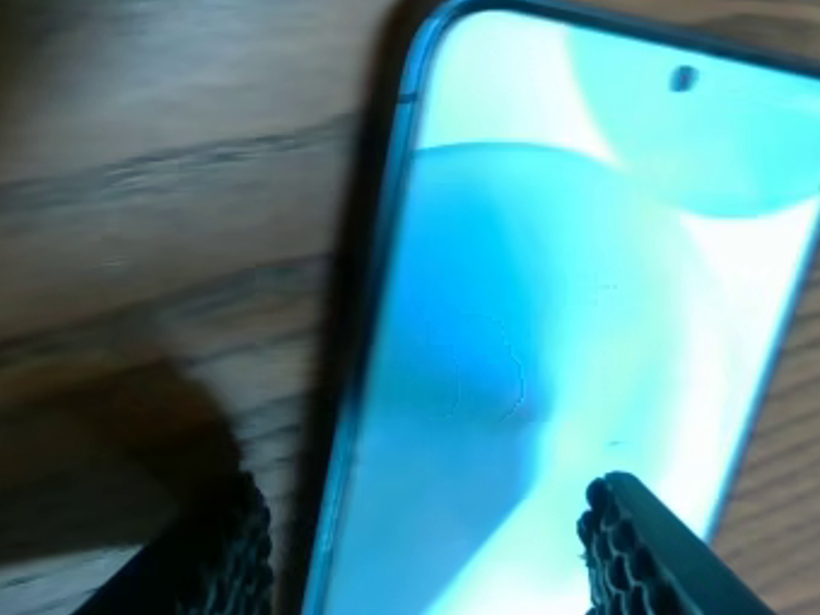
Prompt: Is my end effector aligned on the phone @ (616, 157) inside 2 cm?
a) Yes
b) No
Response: b) No

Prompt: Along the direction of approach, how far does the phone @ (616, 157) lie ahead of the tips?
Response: 1.8 cm

